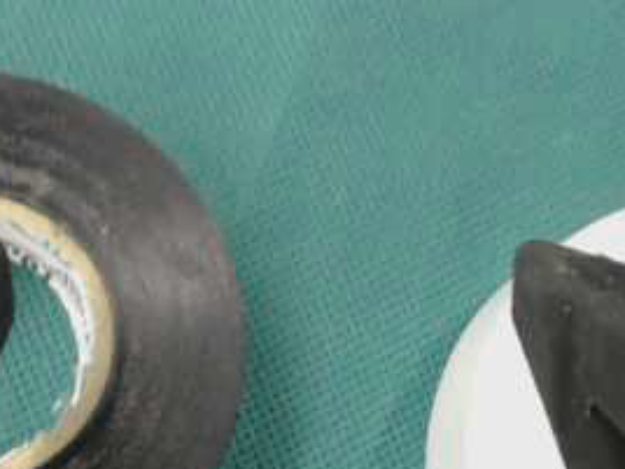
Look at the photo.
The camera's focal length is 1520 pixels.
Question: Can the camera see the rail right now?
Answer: No.

Question: Is the camera more than 10 cm away from the point at (448,402)?
Answer: Yes.

Question: what is distance of the point at (448,26) to the camera
(in cm) Digits only.
Answer: 22.9

Question: Guess how far the black tape near (159,323) is from the lens. (in cm) Digits only.
Answer: 18.9

